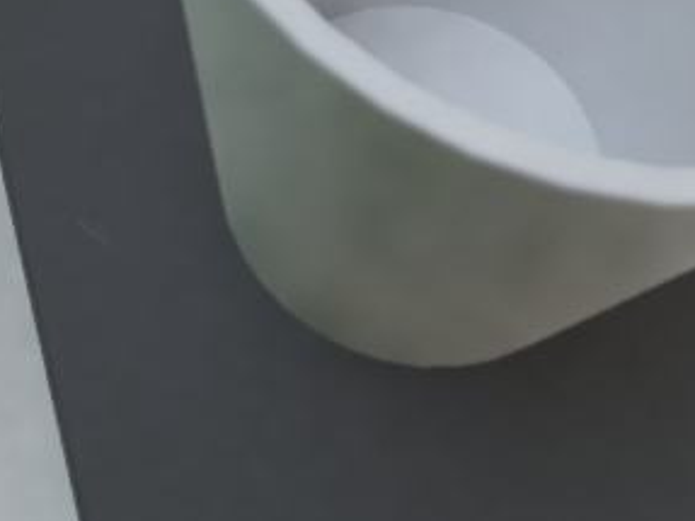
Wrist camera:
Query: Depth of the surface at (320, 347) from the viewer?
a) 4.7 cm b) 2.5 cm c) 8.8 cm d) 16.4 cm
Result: d) 16.4 cm
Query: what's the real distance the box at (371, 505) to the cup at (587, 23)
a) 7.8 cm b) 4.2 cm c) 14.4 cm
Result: a) 7.8 cm
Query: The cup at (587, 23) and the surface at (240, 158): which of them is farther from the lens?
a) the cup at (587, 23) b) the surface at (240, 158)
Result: a) the cup at (587, 23)
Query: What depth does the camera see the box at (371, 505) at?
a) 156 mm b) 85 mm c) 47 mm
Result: a) 156 mm
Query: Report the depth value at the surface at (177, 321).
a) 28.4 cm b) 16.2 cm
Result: b) 16.2 cm
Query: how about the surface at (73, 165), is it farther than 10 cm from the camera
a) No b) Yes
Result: b) Yes
